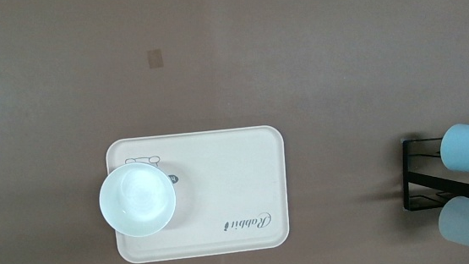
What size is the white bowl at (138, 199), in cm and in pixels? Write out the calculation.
Physical size ≈ 11.9 cm
Edge pixels: (100, 199), (175, 199)
Apparent size = 175 − 100 = 75 px
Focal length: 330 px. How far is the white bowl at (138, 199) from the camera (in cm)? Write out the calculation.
Depth = focal length × physical size ÷ apparent size = 330 × 11.9 ÷ 75 = 52.4 cm
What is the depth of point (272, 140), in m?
0.58
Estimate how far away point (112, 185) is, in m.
0.54
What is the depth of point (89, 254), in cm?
57.9
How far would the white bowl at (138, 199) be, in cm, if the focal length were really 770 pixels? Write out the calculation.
Depth = focal length × physical size ÷ apparent size = 770 × 11.9 ÷ 75 = 122.2 cm
